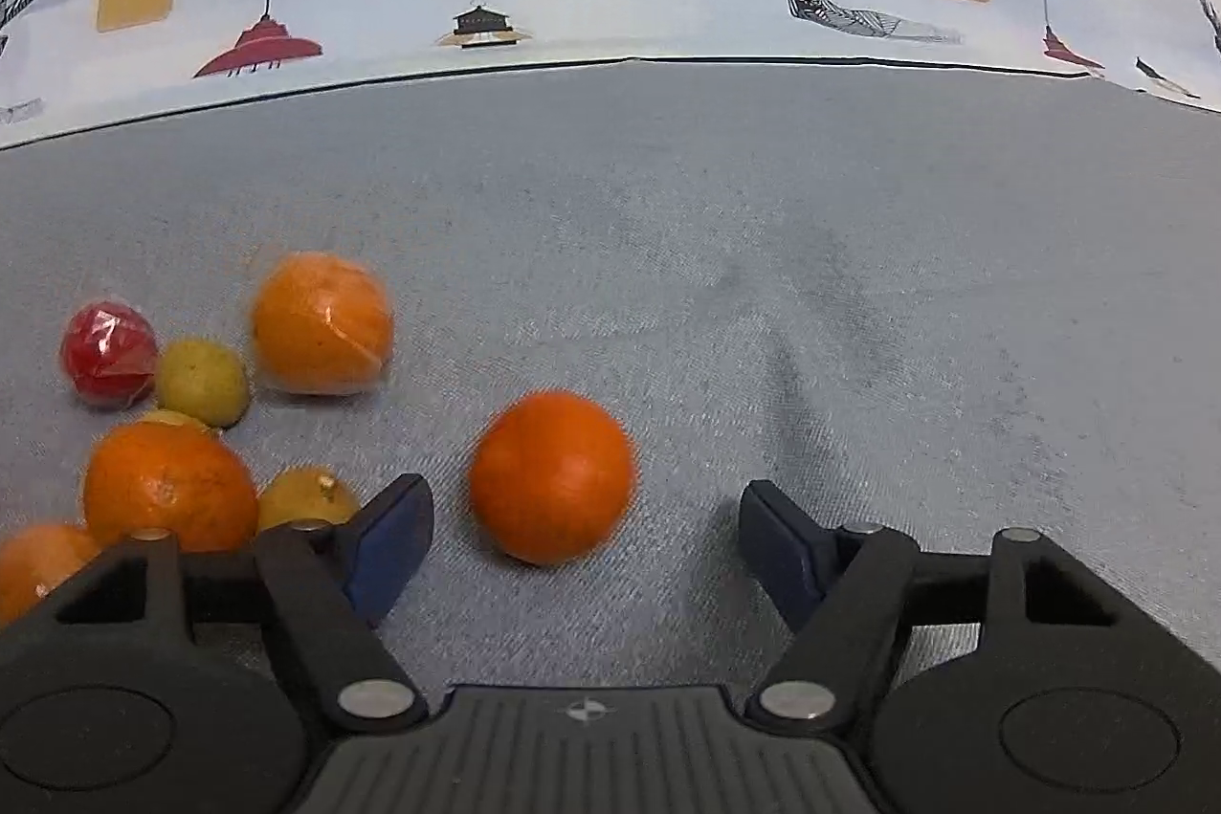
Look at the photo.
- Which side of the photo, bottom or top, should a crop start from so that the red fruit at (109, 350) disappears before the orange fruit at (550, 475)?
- top
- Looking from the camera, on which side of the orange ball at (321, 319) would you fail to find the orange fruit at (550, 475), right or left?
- left
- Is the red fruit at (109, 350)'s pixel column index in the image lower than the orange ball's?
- yes
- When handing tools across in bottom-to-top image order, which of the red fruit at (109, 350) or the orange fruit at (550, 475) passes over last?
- the red fruit
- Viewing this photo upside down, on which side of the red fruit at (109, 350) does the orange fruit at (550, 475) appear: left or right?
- left
